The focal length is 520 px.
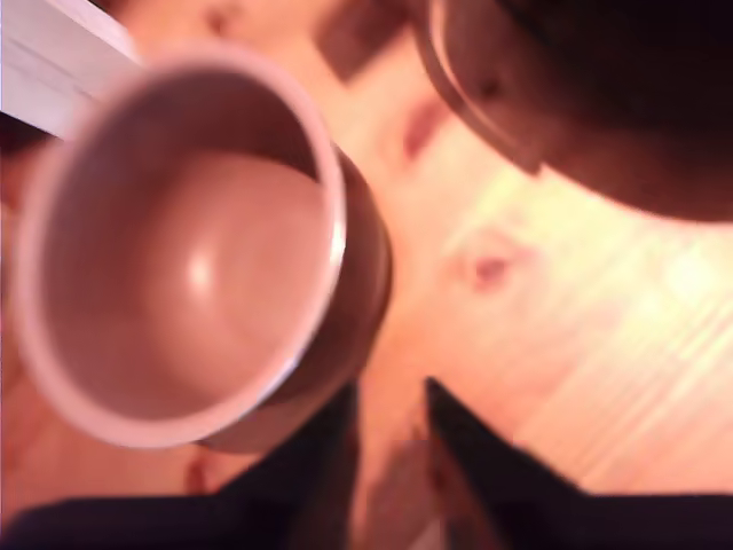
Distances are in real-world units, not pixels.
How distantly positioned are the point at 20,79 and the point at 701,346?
38.2 cm

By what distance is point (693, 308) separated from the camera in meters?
0.248

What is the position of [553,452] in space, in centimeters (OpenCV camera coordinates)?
(9.1, 8.9, 25.9)

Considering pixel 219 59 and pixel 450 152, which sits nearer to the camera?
pixel 219 59

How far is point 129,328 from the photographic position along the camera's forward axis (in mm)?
286

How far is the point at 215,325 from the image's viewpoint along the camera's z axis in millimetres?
316

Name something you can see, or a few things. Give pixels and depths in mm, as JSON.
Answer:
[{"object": "pale pine desk", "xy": [596, 344], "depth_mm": 261}]

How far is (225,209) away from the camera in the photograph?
31.7cm

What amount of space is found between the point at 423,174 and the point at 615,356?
14.7 centimetres

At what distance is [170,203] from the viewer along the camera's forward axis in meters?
0.303

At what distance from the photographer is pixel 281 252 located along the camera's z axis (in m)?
0.315

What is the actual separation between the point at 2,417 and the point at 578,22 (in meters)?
0.483

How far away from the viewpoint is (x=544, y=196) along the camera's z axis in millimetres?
286

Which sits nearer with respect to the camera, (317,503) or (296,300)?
(317,503)

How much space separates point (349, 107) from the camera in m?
0.344

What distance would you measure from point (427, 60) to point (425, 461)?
0.241m

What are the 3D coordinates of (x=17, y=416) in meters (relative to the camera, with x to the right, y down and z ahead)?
(-0.266, 0.108, 0.392)
